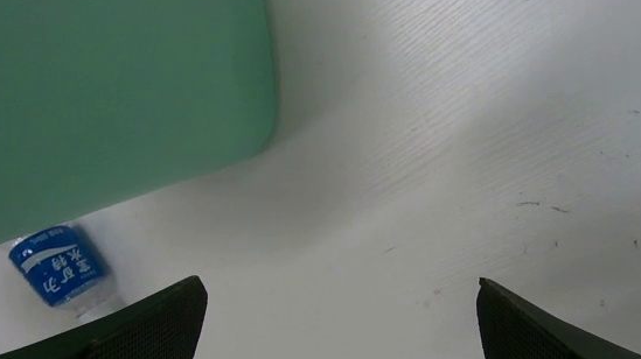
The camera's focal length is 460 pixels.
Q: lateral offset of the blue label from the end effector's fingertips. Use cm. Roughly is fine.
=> Left: 31 centimeters.
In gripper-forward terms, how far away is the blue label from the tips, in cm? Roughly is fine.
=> 19 centimeters.
